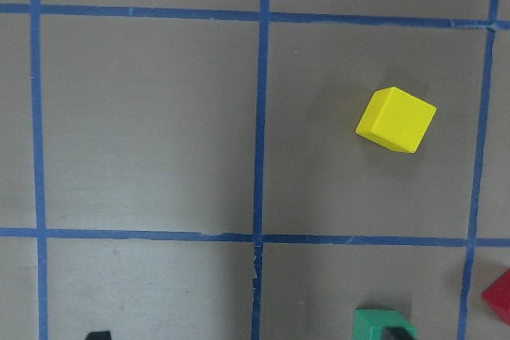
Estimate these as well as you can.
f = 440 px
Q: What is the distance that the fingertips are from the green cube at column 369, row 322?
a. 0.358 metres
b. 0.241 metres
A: a
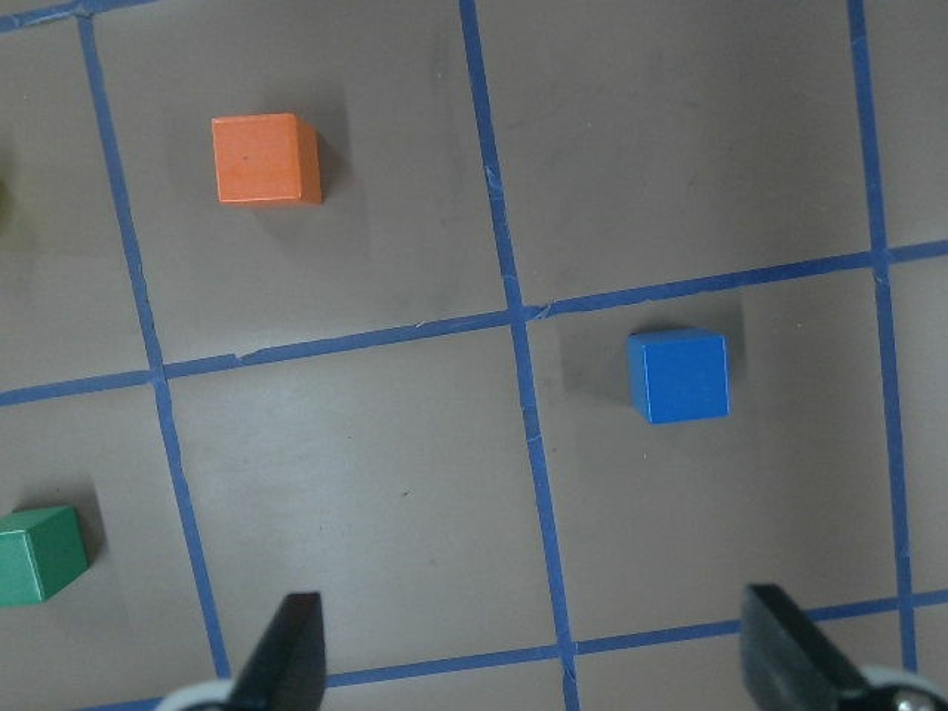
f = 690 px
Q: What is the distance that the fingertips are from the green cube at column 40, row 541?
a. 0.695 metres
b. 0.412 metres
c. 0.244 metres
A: b
